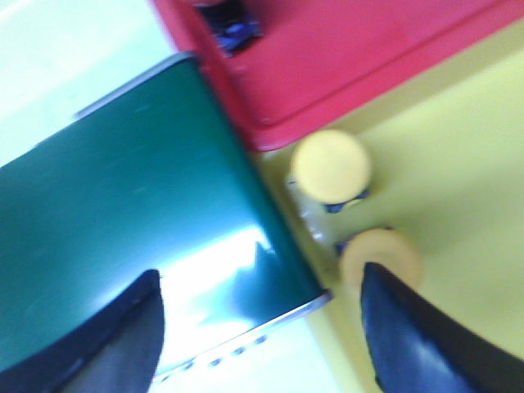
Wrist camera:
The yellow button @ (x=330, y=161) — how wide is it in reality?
The width of the yellow button @ (x=330, y=161) is 3.7cm.
